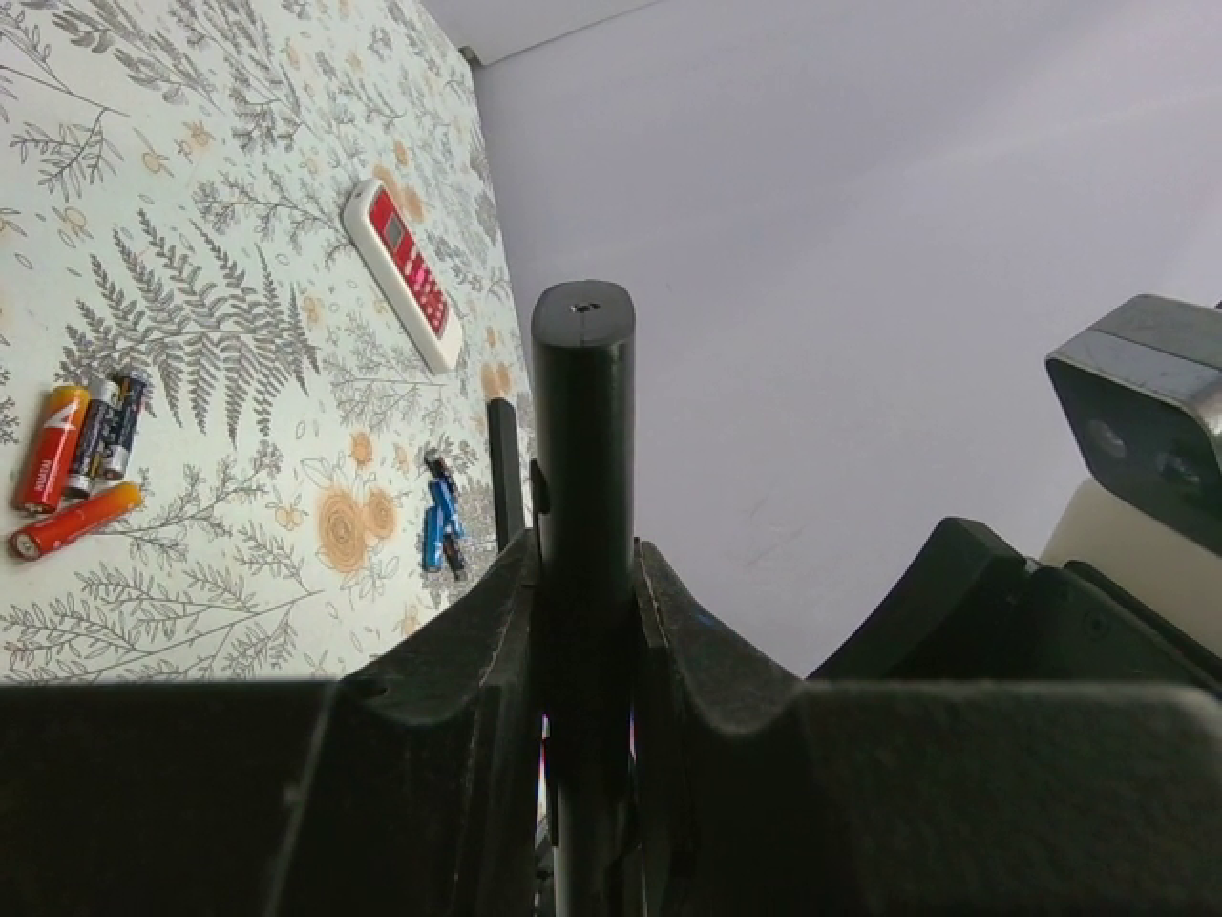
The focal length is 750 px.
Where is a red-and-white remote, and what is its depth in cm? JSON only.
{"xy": [375, 224], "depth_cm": 46.0}
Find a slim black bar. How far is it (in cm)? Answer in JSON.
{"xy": [583, 325], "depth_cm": 9.1}
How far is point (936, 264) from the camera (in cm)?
71.7
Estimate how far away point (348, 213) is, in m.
0.452
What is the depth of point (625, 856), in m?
0.126
